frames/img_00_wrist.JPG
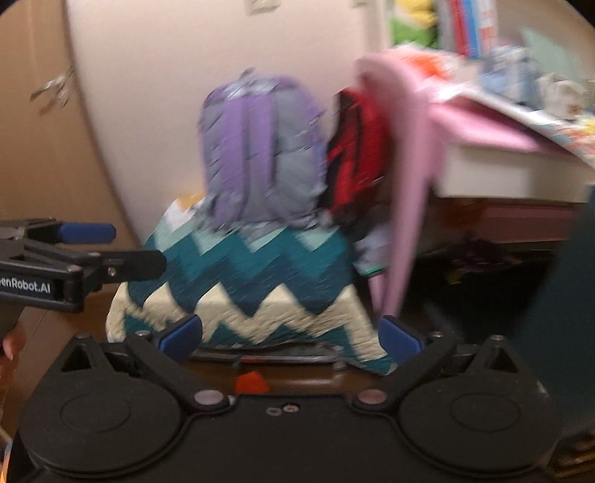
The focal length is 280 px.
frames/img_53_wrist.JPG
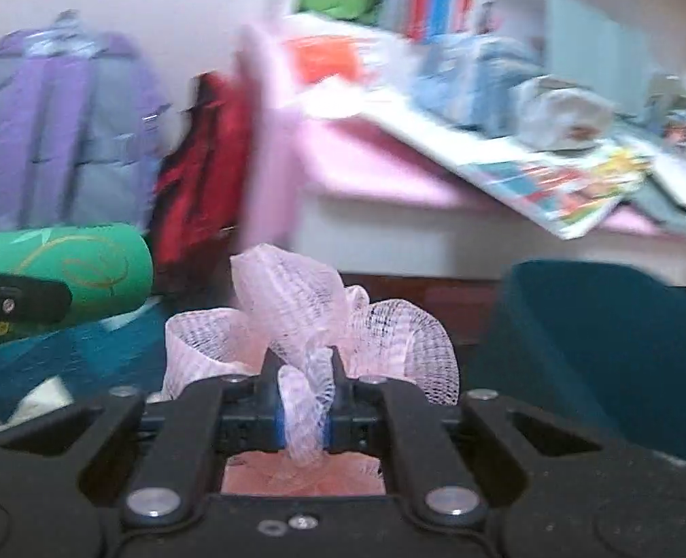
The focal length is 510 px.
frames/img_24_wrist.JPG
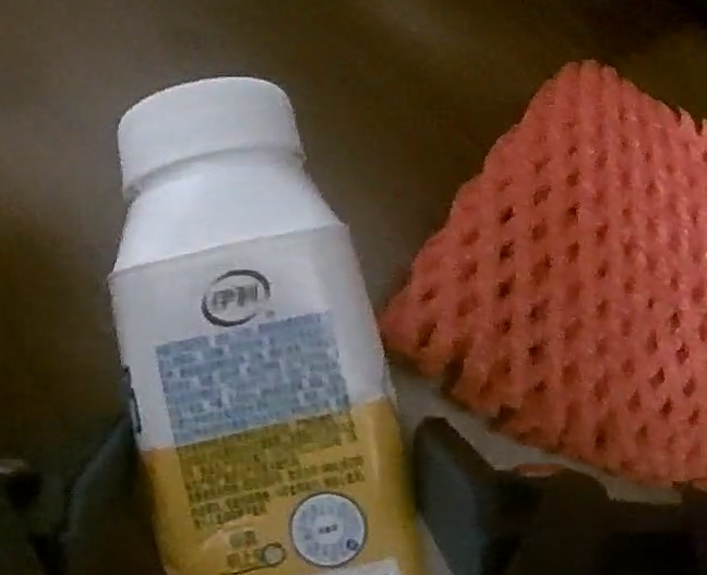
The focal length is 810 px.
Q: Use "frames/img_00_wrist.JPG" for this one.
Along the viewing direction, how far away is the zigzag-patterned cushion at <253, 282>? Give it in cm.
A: around 61.3 centimeters
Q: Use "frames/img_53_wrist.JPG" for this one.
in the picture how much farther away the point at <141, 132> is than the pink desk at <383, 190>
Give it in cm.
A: around 33.7 centimeters
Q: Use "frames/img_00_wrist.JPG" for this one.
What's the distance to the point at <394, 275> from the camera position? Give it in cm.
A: around 51.6 centimeters
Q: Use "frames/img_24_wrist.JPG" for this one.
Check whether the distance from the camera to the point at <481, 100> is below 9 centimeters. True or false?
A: false
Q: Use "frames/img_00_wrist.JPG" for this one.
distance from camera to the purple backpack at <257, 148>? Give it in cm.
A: around 68.1 centimeters
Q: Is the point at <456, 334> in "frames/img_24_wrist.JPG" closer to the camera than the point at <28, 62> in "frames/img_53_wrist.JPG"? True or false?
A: true
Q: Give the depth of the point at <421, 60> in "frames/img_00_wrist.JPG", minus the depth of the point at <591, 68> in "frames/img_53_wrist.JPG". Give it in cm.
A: -44.8 centimeters
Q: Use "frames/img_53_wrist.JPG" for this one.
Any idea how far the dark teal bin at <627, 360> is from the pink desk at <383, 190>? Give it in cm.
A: around 28.0 centimeters
